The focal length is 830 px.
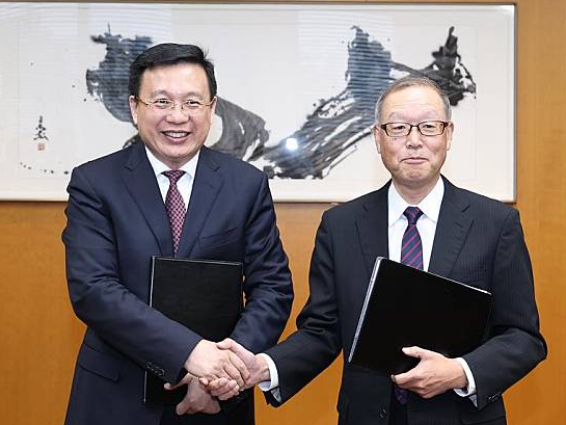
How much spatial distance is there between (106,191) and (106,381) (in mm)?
491

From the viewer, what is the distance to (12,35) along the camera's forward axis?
353 centimetres

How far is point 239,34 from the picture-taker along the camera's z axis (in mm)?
3583

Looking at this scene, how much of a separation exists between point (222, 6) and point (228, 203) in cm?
161

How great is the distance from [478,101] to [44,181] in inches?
74.8

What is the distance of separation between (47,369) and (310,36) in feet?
6.05

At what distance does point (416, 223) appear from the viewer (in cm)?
206

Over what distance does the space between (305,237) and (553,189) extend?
1.09 meters

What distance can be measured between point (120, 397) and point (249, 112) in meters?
1.74

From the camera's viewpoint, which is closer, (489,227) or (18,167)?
(489,227)

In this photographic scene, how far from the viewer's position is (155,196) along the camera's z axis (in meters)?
2.18

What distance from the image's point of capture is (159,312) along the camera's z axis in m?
2.05

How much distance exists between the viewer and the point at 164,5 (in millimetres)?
3556

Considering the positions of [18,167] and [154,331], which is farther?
[18,167]

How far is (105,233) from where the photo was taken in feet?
7.02

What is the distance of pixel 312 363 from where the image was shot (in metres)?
2.15

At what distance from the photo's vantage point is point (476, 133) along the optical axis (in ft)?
11.9

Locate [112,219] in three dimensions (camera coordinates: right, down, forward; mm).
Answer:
(-442, 19, 2158)

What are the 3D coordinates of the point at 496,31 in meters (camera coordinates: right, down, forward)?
(0.92, -0.78, 3.61)

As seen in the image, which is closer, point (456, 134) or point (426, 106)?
point (426, 106)

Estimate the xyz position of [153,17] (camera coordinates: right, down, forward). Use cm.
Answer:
(-56, -84, 356)
